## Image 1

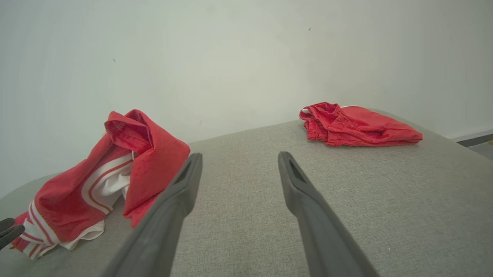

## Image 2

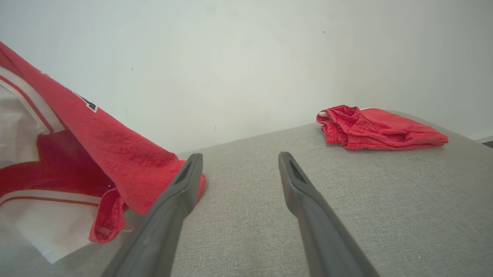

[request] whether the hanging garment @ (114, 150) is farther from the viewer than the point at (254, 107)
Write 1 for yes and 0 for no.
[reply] 0
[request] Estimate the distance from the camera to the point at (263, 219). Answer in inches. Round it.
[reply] 9
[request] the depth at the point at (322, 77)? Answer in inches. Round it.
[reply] 23
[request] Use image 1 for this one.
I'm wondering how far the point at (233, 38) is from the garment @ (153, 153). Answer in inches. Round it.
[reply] 18
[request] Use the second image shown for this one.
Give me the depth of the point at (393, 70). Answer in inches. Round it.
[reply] 23
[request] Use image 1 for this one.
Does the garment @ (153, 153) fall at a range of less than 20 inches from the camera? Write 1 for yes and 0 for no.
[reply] 1
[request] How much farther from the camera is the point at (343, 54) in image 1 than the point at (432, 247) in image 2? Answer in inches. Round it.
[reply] 17
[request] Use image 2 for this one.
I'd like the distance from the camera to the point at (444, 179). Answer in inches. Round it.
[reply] 9
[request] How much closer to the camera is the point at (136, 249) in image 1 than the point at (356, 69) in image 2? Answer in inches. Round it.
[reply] 21
